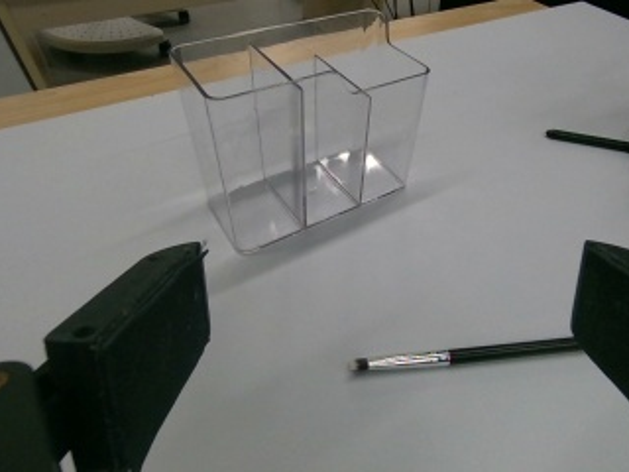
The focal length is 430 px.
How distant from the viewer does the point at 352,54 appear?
0.268 metres

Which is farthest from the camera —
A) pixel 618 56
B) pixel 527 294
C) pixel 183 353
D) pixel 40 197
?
pixel 618 56

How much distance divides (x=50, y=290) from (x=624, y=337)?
10.19 inches

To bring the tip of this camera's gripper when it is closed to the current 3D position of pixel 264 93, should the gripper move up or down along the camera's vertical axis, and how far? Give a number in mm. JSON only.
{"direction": "up", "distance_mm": 70}

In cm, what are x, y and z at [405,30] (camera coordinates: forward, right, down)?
(54.1, 11.8, -26.5)

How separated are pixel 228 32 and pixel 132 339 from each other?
7.040 ft

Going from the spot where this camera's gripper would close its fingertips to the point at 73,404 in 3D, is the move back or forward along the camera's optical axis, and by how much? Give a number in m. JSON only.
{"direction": "back", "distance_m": 0.049}

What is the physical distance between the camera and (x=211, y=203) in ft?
0.881

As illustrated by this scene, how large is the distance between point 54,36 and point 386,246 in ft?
6.043

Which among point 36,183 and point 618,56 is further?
point 618,56

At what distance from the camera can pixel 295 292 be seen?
237 millimetres

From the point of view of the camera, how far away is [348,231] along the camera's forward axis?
26.9 centimetres

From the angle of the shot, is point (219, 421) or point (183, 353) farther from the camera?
point (219, 421)

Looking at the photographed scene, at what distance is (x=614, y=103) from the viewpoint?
1.256ft

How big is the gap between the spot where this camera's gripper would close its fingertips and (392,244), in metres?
0.151

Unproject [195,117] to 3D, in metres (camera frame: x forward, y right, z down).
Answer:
(0.212, -0.057, -0.058)

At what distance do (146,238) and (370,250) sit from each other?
135 millimetres

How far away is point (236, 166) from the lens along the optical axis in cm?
21.0

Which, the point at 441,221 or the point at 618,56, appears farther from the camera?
the point at 618,56

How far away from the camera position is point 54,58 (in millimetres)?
1757

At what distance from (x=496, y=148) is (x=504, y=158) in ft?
0.045

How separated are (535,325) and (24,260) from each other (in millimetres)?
287

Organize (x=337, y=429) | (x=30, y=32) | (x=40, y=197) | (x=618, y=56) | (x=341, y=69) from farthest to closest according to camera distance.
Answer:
1. (x=30, y=32)
2. (x=618, y=56)
3. (x=40, y=197)
4. (x=341, y=69)
5. (x=337, y=429)

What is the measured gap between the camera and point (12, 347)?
0.216 m

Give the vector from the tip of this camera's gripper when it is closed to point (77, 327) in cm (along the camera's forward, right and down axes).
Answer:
(-4.8, -5.3, 0.6)

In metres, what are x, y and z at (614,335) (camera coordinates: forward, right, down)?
(0.079, 0.059, 0.020)

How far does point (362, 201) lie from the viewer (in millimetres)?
280
